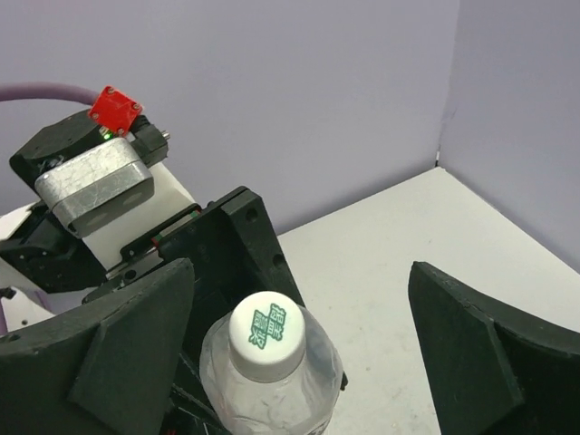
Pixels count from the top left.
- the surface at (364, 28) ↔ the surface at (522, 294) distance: 57.2cm
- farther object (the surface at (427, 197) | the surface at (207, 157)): the surface at (427, 197)
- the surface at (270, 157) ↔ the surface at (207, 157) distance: 12.8cm
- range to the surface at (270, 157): 78.1cm
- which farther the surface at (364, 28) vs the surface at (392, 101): the surface at (392, 101)
